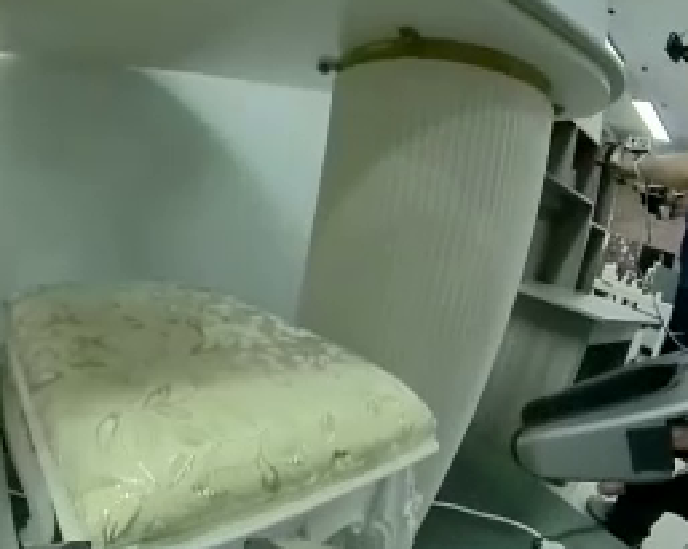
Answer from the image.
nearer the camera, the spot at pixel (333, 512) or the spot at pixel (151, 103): The spot at pixel (333, 512).
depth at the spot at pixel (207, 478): 5.8 in.
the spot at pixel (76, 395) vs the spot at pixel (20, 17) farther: The spot at pixel (20, 17).
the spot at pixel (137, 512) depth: 4.8 in.
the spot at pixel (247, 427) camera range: 6.9 in.
